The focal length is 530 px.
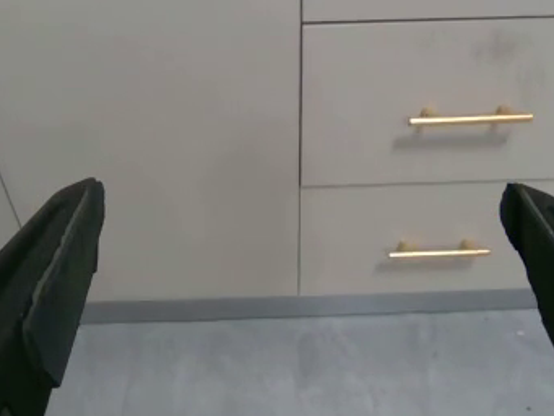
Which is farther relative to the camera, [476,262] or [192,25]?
[476,262]

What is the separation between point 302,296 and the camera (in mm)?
786

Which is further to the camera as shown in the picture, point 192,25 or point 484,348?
point 484,348

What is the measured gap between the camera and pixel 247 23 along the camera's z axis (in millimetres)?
549

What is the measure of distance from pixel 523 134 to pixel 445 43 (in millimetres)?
160

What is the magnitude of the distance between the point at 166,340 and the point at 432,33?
23.63 inches

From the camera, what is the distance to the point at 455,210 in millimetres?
698

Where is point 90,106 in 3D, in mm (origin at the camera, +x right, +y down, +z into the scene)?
(-215, -117, 604)

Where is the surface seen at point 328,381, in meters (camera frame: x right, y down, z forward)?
(0.076, 0.258, 0.786)

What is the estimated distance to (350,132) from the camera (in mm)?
625

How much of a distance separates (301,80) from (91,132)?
0.255 m

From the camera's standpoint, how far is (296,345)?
83.4cm

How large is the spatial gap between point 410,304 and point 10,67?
662mm

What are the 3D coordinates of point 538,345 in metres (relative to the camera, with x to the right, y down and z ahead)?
(0.406, 0.214, 0.825)

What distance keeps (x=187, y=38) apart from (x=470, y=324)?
2.044ft

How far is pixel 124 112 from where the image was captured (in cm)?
60.9

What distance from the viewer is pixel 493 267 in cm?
76.3

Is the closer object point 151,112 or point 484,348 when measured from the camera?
point 151,112

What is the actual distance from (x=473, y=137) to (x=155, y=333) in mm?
569

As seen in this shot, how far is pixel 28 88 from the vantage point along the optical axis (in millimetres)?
592

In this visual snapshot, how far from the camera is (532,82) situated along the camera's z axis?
1.953 feet
